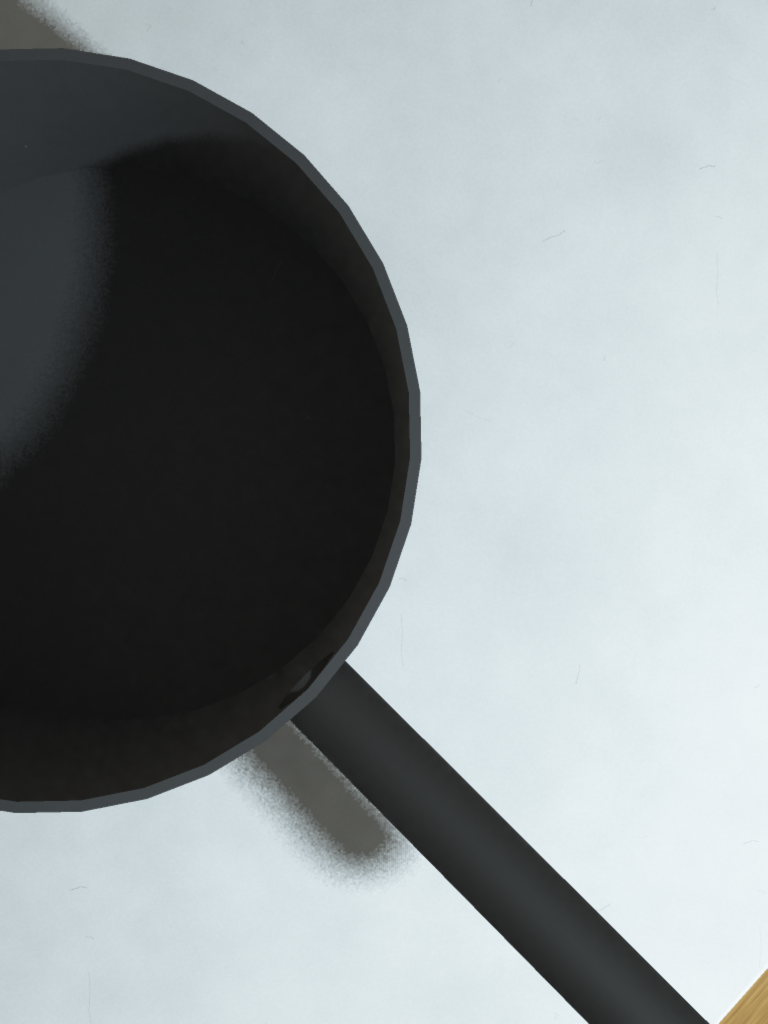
[INFO] d(the surface at (133, 361), the surface at (256, 174)): 3.4 inches
[INFO] the surface at (256, 174) depth from viewpoint: 16.9 inches
[INFO] viewer distance to the surface at (89, 757): 16.7 inches
[INFO] distance between the surface at (89, 757) and the surface at (38, 204): 7.4 inches
